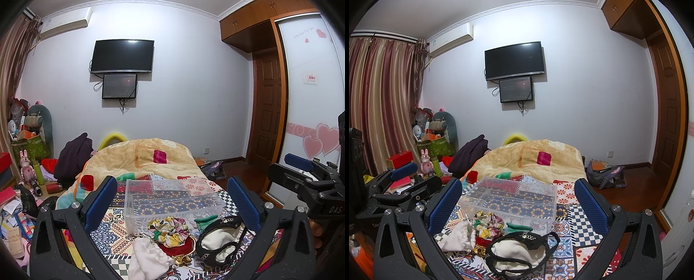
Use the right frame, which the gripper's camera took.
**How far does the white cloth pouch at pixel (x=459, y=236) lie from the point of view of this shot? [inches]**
9.0 inches.

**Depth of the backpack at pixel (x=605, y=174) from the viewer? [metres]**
1.155 metres.

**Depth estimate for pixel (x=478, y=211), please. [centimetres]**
30.6 centimetres.

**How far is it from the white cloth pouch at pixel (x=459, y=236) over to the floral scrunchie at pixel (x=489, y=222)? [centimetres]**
8.6 centimetres.

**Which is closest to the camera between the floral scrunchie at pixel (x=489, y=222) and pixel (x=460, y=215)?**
The floral scrunchie at pixel (x=489, y=222).

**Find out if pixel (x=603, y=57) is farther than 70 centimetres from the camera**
Yes.

